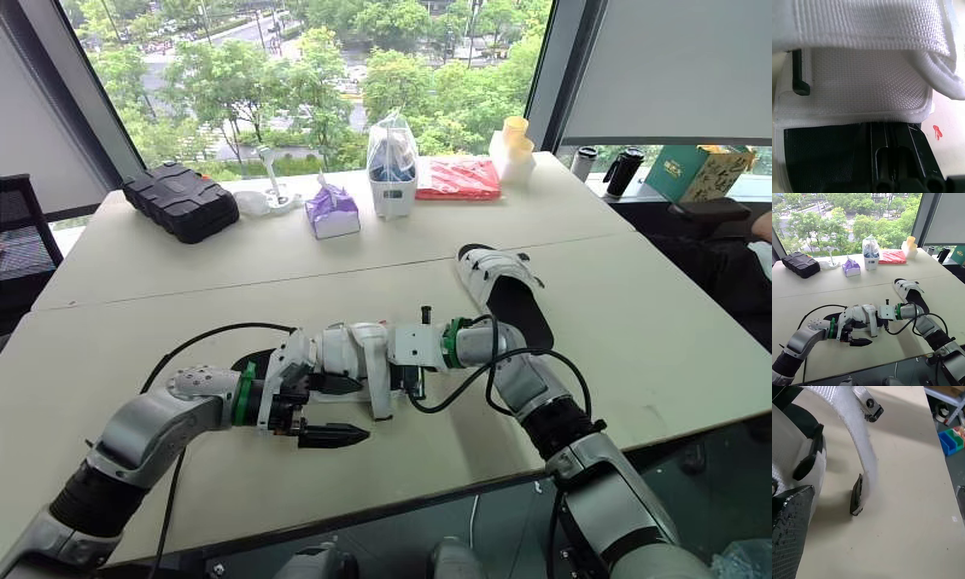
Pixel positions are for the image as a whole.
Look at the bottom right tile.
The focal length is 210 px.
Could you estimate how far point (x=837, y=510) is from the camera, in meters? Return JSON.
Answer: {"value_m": 0.139}
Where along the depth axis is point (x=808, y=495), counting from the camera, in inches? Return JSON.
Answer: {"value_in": 3.7}
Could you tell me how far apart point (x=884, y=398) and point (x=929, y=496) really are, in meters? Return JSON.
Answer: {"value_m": 0.140}
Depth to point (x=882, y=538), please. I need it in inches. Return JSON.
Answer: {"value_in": 5.4}
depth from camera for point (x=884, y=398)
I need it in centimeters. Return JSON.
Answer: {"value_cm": 25.4}
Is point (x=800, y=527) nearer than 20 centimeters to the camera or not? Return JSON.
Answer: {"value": true}
